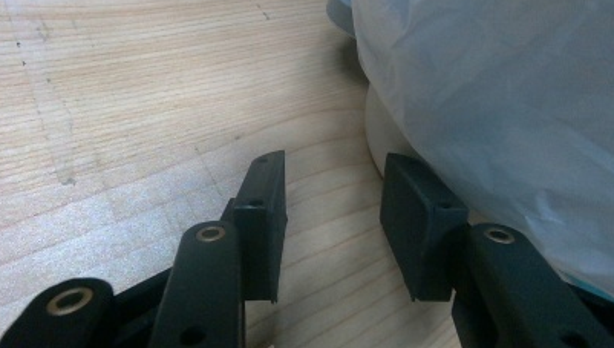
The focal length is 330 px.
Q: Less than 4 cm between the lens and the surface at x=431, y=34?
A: no
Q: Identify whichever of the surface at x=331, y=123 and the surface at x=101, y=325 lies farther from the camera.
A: the surface at x=331, y=123
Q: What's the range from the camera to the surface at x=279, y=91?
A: approx. 13.7 cm
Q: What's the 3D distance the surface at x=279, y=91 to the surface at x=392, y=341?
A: approx. 9.9 cm
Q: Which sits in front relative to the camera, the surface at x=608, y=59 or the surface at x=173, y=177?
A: the surface at x=608, y=59
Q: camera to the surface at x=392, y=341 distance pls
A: approx. 10.1 cm
